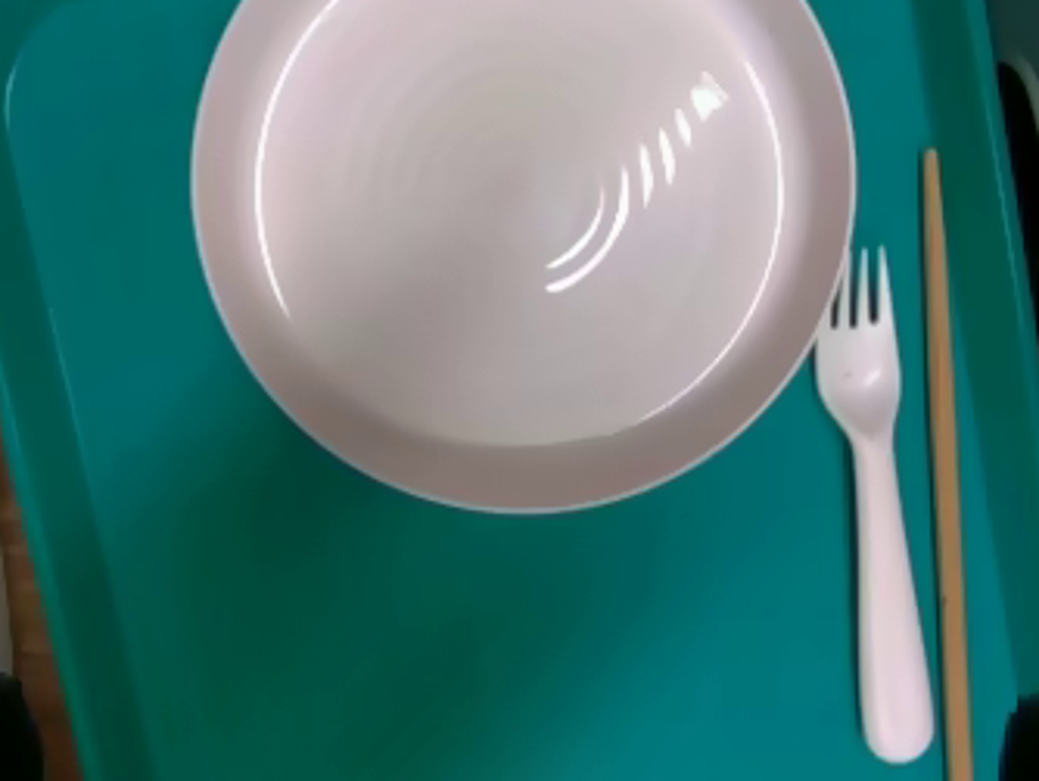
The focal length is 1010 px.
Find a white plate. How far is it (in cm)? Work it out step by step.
Position in the image: (524, 126)
Edges: (194, 177), (850, 177)
Apparent span = 850 − 194 = 656 px
Physical span ≈ 18.6 cm
Depth = focal length × physical span / apparent span = 1010 × 18.6 / 656 = 28.6 cm
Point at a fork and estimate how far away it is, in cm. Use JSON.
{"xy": [853, 337], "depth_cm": 30.1}
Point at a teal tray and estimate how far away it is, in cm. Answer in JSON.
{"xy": [446, 717], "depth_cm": 31.4}
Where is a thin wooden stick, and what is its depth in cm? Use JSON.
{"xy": [959, 738], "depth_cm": 31.2}
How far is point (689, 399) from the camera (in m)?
0.30
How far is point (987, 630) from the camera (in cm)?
31.2
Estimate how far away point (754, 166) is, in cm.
29.6
